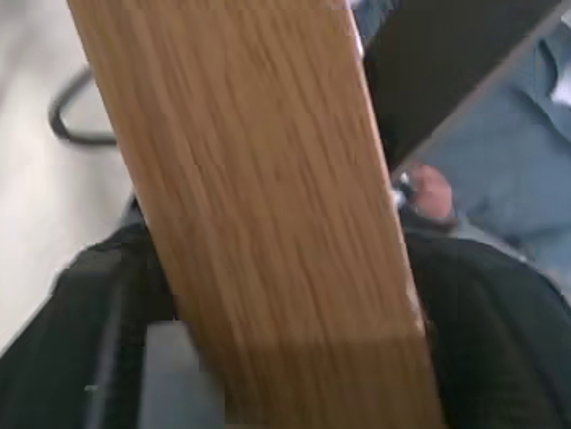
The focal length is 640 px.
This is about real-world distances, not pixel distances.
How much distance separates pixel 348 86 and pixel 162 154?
0.080 ft

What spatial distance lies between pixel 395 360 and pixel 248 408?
21 millimetres

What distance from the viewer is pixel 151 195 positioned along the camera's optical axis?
0.264 feet

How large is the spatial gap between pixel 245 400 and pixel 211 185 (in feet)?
0.097

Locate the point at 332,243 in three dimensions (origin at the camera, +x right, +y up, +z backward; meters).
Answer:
(0.006, -0.003, -0.078)

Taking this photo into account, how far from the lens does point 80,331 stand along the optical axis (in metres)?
0.069

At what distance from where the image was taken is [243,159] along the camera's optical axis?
3.07 inches

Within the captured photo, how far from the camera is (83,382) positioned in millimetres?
63

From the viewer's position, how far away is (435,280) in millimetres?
83

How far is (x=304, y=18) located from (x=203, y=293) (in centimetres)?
3.6

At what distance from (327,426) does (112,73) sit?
53mm

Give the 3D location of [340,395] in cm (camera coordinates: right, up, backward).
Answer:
(0.7, -2.3, -8.3)

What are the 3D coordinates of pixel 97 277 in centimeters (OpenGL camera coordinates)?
(-2.4, -0.8, -8.0)

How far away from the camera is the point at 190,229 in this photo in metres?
0.080

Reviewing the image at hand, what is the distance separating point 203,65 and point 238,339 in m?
0.035

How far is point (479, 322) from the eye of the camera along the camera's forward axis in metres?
0.074

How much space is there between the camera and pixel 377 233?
0.253ft

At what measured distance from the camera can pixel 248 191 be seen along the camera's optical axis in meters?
0.079
